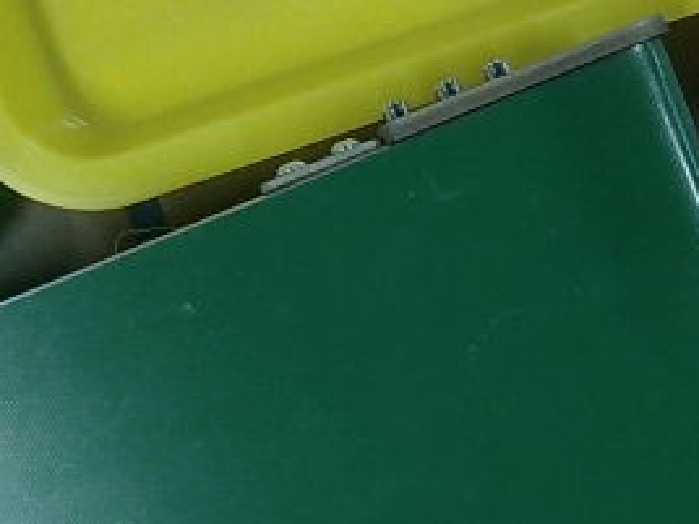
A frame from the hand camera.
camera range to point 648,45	12 inches
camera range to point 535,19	14 inches
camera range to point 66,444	12 inches
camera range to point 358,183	12 inches
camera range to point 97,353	12 inches
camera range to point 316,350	12 inches
